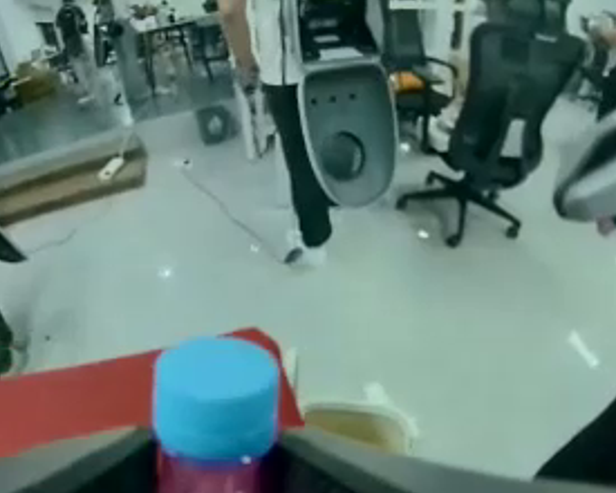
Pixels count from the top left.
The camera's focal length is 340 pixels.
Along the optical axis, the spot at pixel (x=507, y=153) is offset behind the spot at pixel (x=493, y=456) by forty-eight centimetres.
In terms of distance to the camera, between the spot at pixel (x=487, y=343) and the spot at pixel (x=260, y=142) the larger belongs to the spot at pixel (x=260, y=142).
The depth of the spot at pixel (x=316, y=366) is one hundred eighteen centimetres.
